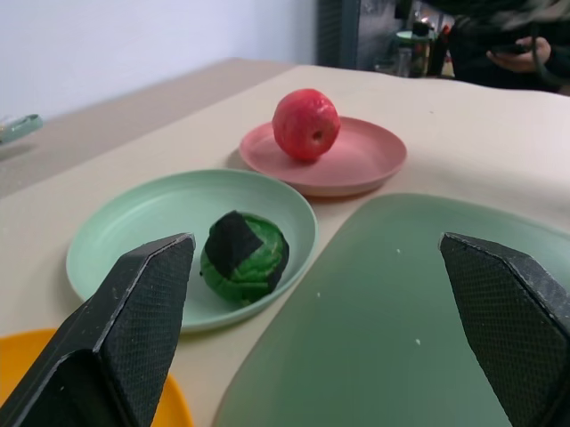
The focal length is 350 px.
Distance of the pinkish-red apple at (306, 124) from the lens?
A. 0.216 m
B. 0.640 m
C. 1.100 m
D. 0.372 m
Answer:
D
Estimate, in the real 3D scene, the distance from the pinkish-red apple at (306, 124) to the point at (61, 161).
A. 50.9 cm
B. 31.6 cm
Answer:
B
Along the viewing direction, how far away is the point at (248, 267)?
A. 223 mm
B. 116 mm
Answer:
A
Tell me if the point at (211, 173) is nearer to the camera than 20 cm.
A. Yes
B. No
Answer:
B
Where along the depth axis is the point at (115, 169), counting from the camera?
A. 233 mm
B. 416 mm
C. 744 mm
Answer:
B
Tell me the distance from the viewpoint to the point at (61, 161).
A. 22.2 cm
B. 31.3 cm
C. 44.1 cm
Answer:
C
